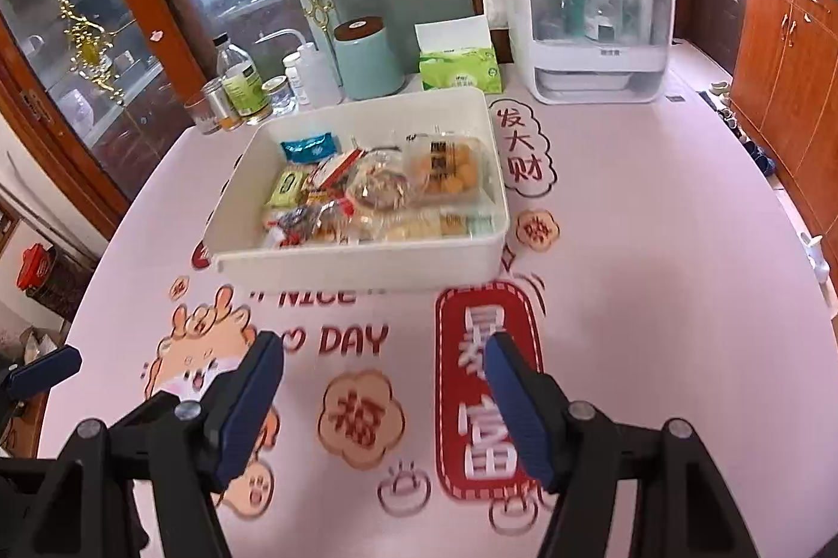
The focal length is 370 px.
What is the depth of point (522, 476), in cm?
23.3
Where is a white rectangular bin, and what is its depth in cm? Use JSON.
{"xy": [233, 237], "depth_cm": 41.5}
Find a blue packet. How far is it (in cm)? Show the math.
Pixel: (303, 151)
Edges: (285, 155), (335, 144)
Size in pixels = sqrt((335 - 285)^2 + (155 - 144)^2) = 51 px
Real size: about 7.4 cm
Distance from the camera = focal length * real size / size in pixels = 370 * 7.4 / 51 = 53.7 cm
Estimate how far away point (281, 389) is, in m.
0.331
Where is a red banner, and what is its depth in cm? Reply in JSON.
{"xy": [477, 462], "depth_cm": 25.1}
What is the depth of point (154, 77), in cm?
145.0
